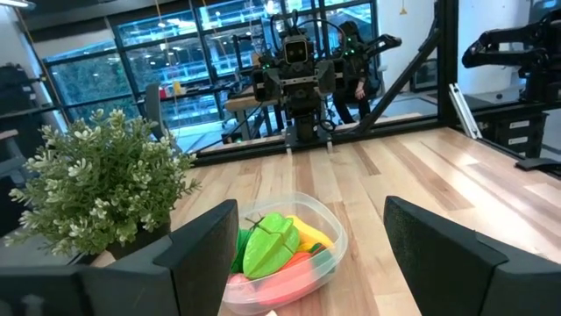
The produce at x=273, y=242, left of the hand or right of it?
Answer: Left.
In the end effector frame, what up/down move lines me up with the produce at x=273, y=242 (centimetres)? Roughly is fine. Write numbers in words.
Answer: Down thirteen centimetres.
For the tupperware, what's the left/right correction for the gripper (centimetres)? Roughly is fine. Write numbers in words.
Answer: Left three centimetres.
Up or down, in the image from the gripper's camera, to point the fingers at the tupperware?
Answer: Down.
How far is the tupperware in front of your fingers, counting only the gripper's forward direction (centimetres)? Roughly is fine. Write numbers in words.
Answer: Twelve centimetres.
